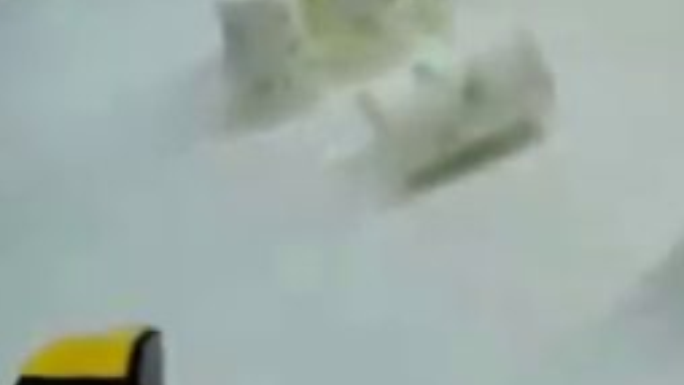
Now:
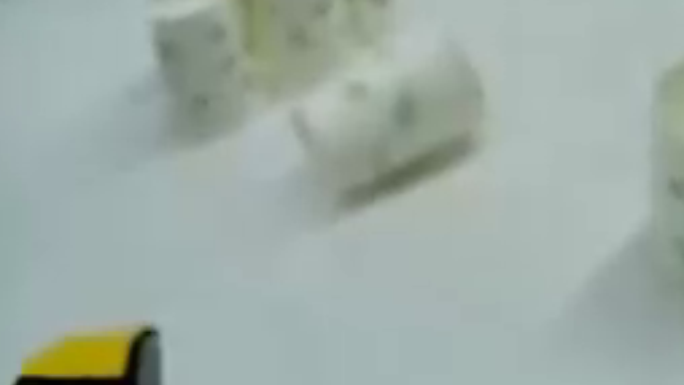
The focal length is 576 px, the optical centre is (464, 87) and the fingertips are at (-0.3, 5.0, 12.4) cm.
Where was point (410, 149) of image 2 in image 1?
[478, 131]
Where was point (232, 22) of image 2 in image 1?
[296, 6]
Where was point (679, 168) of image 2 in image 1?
out of view
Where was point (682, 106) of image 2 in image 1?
out of view
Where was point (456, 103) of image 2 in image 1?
[524, 88]
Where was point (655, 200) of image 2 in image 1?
out of view
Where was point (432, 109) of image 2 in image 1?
[500, 93]
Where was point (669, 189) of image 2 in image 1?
out of view
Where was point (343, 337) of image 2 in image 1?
[404, 319]
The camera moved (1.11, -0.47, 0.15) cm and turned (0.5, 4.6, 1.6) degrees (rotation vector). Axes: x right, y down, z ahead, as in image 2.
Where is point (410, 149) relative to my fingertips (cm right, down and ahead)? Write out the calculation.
In image 1: (478, 131)
Lens distortion: small
Corrected for the turn = (478, 131) rotated by (-0.5, -4.6, -1.6) degrees = (433, 136)
Parallax in x = 433 - 410 = 23 px
Pixels from centre = 433 - 464 = -31 px
Depth = (focal length * move right - pixels from centre * move ahead) / parallax = (576 * 1.11 - (-31) * 0.15) / 23 = (639.36 - (-4.65)) / 23 = 644.01 / 23 = 28.0 cm
Right of the camera = (x - centre x) * depth / focal length = (410 - 464) * 28.0 / 576 = -2.6 cm
Down from the camera = (y - centre y) * depth / focal length = (149 - 87) * 28.0 / 576 = 3.0 cm
Offset = (right, down, depth) - fingertips = (-2.6, 3.0, 28.0) - (-0.3, 5.0, 12.4) = (-2.3, -2.0, 15.6) cm
Would closing now pinch that exact spot? no
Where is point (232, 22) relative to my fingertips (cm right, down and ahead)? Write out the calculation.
In image 1: (296, 6)
Lens distortion: too large to triangulate
Estimated depth ≈ 33.3 cm
Right of the camera ≈ -14.3 cm
Down from the camera ≈ -4.0 cm
Offset = (right, down, depth) - fingertips = (-14.3, -4.0, 33.3) - (-0.3, 5.0, 12.4) = (-14.0, -9.0, 20.9) cm
Would closing now pinch that exact spot? no
